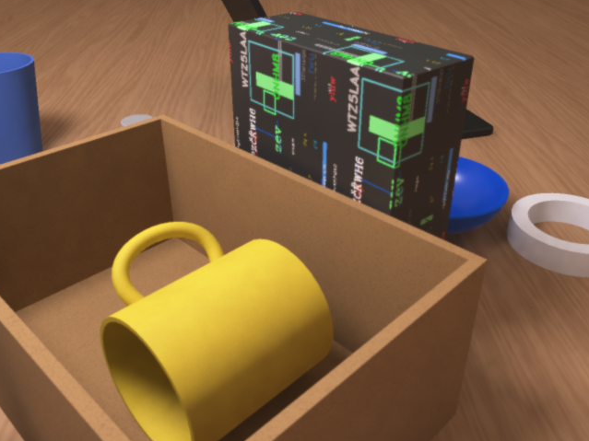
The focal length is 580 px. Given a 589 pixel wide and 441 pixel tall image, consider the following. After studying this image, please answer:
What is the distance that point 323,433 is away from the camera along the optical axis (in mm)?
239

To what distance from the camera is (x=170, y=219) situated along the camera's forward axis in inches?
20.72

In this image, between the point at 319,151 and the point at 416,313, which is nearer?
the point at 416,313

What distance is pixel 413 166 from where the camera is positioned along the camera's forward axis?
33.9cm

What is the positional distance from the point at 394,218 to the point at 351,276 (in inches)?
2.28

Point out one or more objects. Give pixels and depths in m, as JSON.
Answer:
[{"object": "mug", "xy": [212, 339], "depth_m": 0.306}, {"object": "cup", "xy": [0, 103], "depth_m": 0.631}]

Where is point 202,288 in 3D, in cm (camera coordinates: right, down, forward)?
(-5.2, 3.8, 32.7)

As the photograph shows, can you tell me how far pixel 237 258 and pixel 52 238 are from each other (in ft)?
0.587

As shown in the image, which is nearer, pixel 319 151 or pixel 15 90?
pixel 319 151

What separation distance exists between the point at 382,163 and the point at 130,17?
1177mm

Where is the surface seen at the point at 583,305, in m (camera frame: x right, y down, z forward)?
(0.230, 0.067, 0.459)

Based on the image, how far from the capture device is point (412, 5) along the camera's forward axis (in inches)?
57.39

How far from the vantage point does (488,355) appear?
0.412 meters

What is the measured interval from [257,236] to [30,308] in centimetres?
18.6

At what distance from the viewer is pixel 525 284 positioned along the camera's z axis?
481 mm

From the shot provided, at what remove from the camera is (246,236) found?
45.2 cm

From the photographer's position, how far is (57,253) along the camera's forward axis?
1.496 ft
